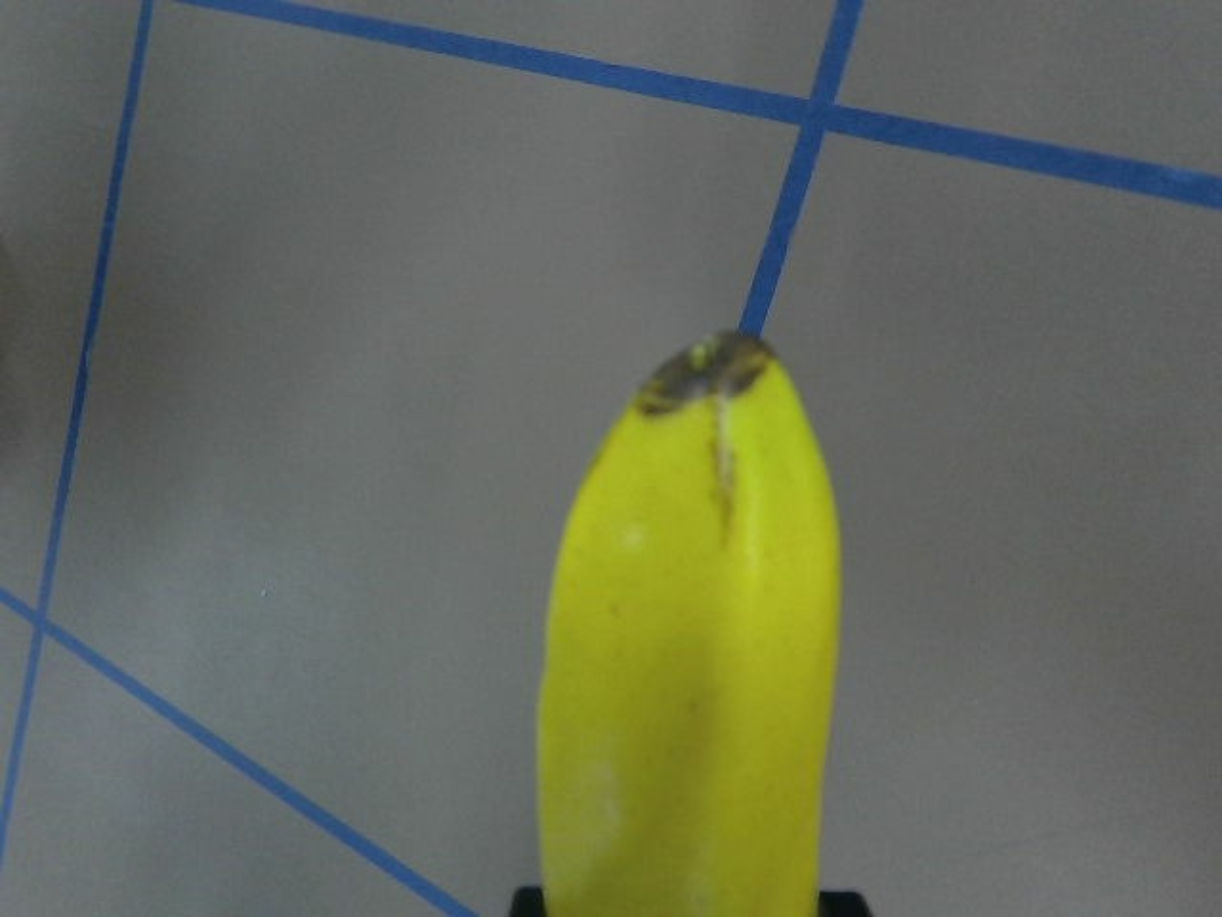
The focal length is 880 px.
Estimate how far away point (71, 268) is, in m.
0.544
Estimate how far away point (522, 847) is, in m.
0.419
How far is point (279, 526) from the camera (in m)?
0.478
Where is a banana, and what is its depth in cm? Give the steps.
Location: (694, 616)
Opposite edges: (549, 619), (837, 635)
Size in the image = sqrt((837 - 549)^2 + (635 - 619)^2) = 288 px
Real size: about 3.9 cm
Depth = focal length * real size / size in the image = 880 * 3.9 / 288 = 11.9 cm
